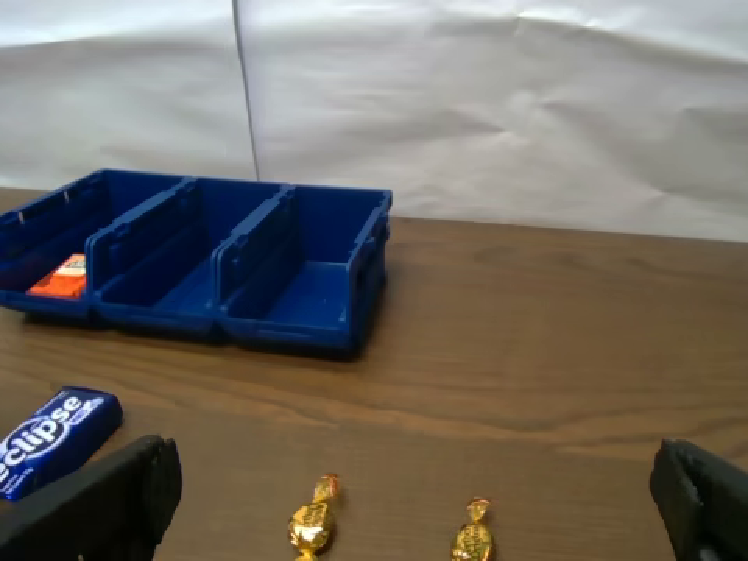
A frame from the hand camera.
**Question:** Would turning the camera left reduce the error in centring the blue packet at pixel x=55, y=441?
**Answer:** yes

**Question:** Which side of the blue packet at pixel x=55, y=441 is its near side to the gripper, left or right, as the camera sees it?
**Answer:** right

